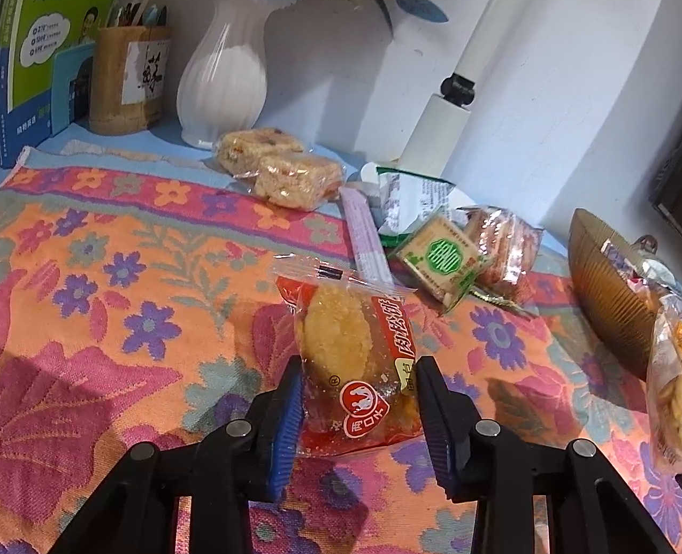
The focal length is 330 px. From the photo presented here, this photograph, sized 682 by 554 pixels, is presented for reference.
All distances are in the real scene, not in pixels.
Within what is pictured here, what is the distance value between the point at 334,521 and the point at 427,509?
1.67 inches

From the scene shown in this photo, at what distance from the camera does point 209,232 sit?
0.192 meters

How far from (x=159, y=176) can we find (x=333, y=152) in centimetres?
23.0

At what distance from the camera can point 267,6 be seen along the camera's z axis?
209mm

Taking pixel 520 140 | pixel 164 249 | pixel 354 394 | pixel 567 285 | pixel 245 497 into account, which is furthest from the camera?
pixel 520 140

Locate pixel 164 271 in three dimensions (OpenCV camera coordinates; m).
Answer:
(-0.096, -0.003, 0.161)

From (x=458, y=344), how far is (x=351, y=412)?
11.7 centimetres

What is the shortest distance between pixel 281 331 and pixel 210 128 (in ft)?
0.745

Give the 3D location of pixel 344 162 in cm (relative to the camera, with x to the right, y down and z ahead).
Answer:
(0.3, -13.5, 37.2)

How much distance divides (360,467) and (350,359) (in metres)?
0.053

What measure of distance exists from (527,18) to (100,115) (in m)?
0.501

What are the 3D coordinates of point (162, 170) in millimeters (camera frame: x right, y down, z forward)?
(-137, -81, 216)

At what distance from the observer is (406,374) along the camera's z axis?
112 millimetres

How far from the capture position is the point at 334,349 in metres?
0.110

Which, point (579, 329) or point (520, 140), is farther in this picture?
point (520, 140)

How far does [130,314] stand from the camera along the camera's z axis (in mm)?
135

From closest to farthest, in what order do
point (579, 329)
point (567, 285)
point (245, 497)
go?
point (245, 497) < point (579, 329) < point (567, 285)

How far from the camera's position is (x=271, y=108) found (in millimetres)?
354

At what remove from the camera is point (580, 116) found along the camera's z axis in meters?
0.338

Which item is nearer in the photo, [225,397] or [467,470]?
[467,470]

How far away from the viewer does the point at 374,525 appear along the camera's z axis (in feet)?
0.336

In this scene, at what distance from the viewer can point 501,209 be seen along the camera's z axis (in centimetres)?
24.1

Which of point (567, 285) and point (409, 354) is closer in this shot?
point (409, 354)
